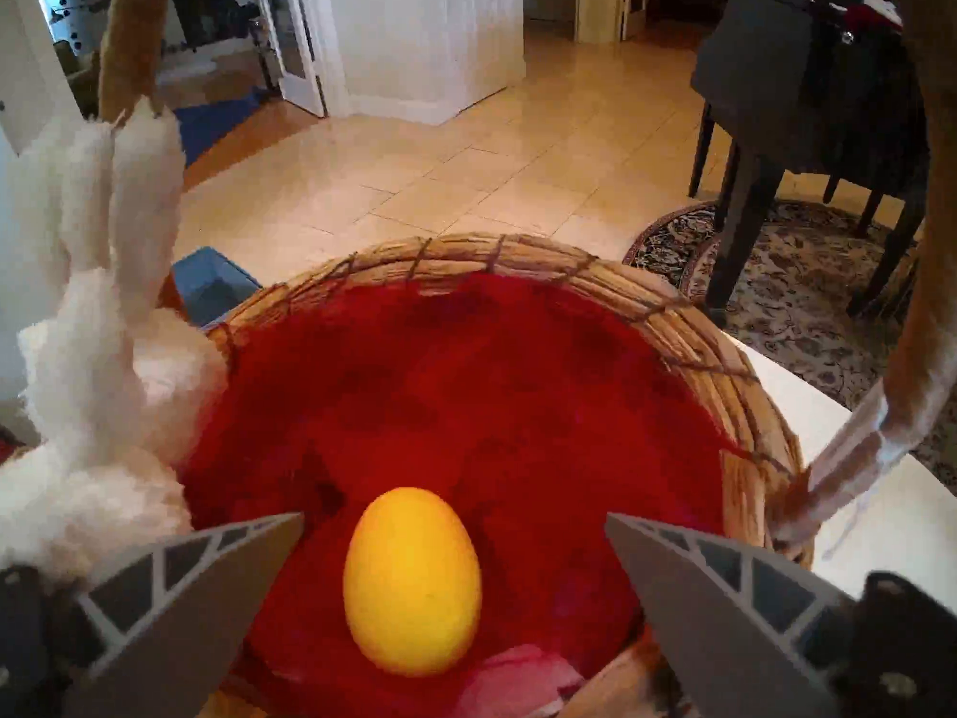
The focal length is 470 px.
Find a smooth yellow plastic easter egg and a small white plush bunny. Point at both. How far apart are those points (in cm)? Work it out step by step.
Smooth yellow plastic easter egg: at (412, 582), depth ≈ 11.9 cm
Small white plush bunny: at (122, 380), depth ≈ 10.6 cm
Offset in the image plane ≈ 8.7 cm
Depth offset = 11.9 − 10.6 = 1.3 cm
Distance = √(offset in the image plane² + depth offset²) = √(8.7² + 1.3²) = 8.8 cm
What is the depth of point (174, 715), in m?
0.063
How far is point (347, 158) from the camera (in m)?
2.512
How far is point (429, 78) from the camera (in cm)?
255.8
